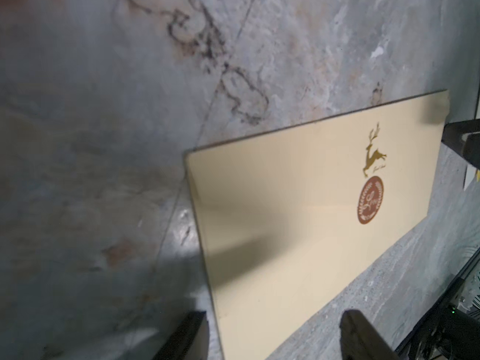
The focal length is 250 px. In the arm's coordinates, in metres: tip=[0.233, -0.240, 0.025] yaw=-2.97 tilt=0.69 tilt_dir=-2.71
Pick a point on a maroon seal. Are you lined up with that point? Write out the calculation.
Maroon seal: pixel (372, 190)
Spot straight below the gripper: (243, 288)
Error right in the picture ≈ 0.101 m
Error up in the picture ≈ 0.021 m
Picture right, in the arm's axes = (cos(yaw), sin(yaw)) = (cos(-2.97), sin(-2.97)) = (-0.985, -0.171)
Picture up, in the arm's axes = (-sin(yaw), cos(yaw)) = (0.171, -0.985)
Move = error right × picture right + error up × picture up = 0.101 × (-0.985, -0.171) + 0.021 × (0.171, -0.985) = (-0.096, -0.038) m
Goal = tip + move = (0.233, -0.240) + (-0.096, -0.038) = (0.137, -0.278) m
Length of the move = √((-0.096)² + (-0.038)²) = 0.103 m
Lined up (within 0.02 m)? 0.103 ≥ 0.02, so no
